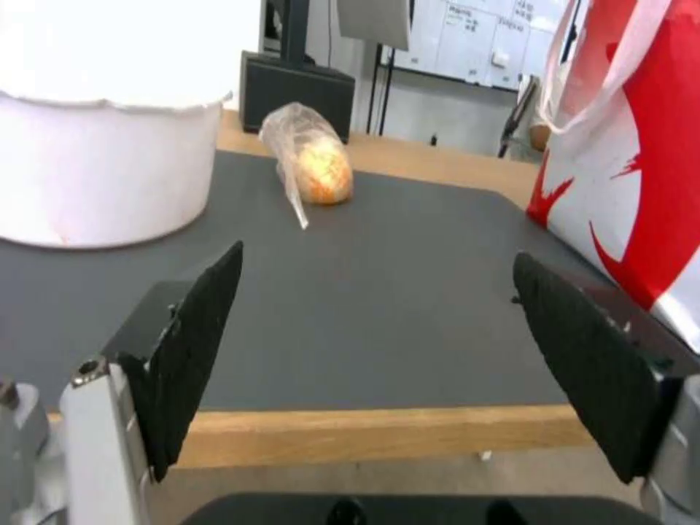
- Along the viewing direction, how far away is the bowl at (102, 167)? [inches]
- 9.5 inches
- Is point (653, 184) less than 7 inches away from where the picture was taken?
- nope
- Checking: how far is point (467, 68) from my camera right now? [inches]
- 112.2 inches
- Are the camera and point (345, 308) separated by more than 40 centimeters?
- nope
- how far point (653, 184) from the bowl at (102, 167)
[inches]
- 18.3 inches
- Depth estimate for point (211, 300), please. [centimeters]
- 10.5 centimeters
